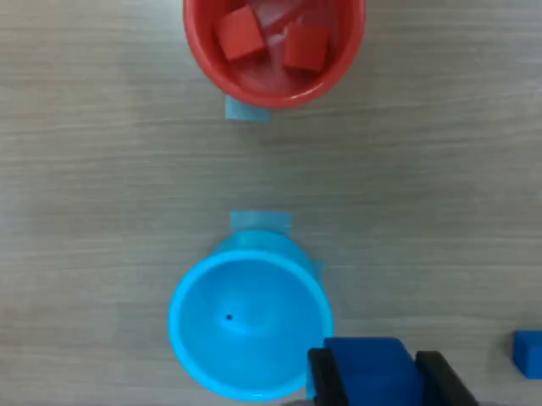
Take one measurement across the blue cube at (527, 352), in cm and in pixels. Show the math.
Physical size ≈ 3.3 cm
Endpoints: (527, 331), (527, 377)
Size in pixels = 377 - 331 = 46 px
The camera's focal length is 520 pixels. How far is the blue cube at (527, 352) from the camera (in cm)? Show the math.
Distance = focal length × physical size / size in pixels = 520 × 3.3 / 46 = 37.3 cm
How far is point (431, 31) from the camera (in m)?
0.340
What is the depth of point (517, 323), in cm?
38.1
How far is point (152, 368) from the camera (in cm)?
40.5
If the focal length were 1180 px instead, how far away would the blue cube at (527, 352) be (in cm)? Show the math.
Distance = focal length × physical size / size in pixels = 1180 × 3.3 / 46 = 84.7 cm
